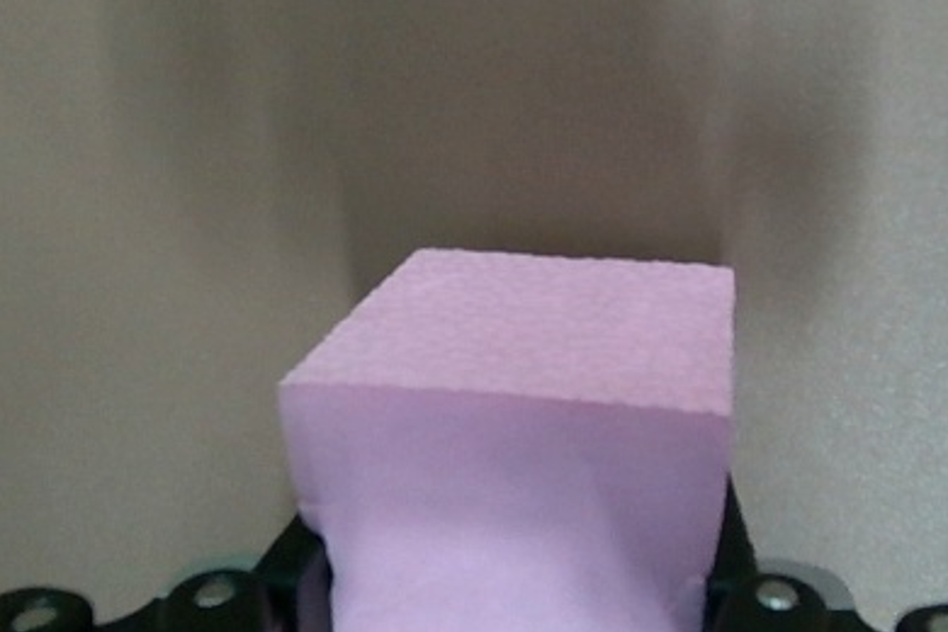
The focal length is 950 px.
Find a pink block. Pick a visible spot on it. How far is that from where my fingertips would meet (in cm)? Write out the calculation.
Where the fingertips would meet: pixel (529, 541), depth ≈ 16.4 cm
Pink block: pixel (509, 431), depth ≈ 11.6 cm
Ahead = object depth - fingertip depth = 11.6 - 16.4 = -4.8 cm
Right of the fingertips ≈ 0.1 cm
Down from the fingertips ≈ -3.2 cm
Distance = √(ahead² + right² + down²) = √((-4.8)² + 0.1² + (-3.2)²) = 5.8 cm
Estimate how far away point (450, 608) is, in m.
0.12
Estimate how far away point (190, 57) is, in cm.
18.8
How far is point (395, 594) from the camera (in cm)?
12.5
